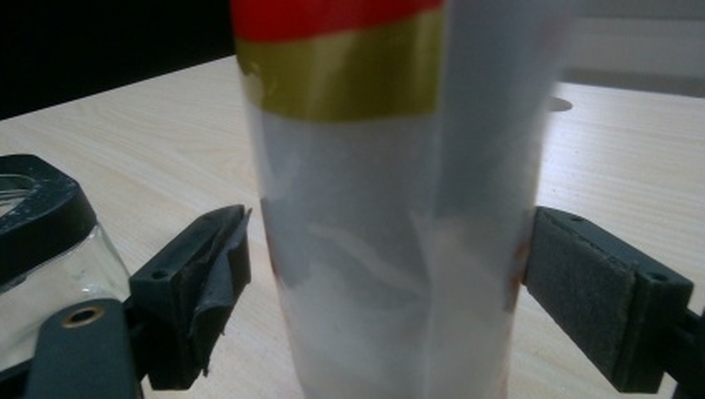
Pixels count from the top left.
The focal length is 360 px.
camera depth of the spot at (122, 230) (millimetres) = 248
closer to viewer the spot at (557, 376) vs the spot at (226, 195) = spot at (557, 376)
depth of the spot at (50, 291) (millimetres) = 114
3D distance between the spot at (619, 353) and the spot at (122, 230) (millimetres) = 276
